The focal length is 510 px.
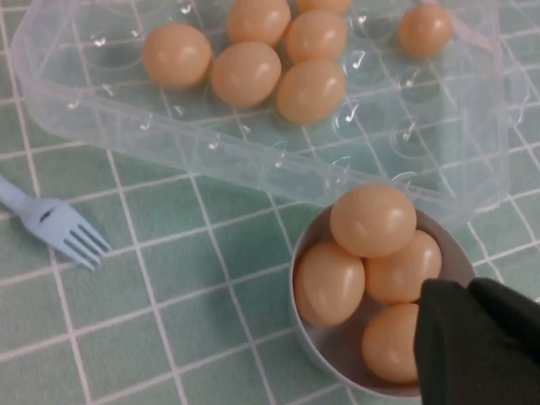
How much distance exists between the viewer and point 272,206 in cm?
35.3

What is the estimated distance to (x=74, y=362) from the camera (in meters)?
0.29

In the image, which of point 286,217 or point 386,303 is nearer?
point 386,303

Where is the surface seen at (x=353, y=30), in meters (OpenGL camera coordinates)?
(0.070, 0.152, -0.443)

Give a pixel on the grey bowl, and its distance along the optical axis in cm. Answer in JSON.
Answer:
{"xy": [346, 337], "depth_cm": 30.9}

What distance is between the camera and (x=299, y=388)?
1.000ft

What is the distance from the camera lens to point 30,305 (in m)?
0.29

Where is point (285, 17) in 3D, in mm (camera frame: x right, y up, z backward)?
(10, 141, -382)

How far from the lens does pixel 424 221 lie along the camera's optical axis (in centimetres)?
32.1

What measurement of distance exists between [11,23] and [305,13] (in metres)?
0.21

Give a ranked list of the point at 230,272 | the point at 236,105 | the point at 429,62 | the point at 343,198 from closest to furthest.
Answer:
the point at 343,198 → the point at 230,272 → the point at 236,105 → the point at 429,62

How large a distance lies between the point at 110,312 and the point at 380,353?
156 mm

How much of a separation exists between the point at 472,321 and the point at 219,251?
9.78 inches

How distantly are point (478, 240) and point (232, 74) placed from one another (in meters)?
0.21

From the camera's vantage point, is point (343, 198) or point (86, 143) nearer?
point (343, 198)

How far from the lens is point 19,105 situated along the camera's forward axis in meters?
0.34

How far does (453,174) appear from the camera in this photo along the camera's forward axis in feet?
1.30

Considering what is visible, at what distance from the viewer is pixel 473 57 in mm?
434
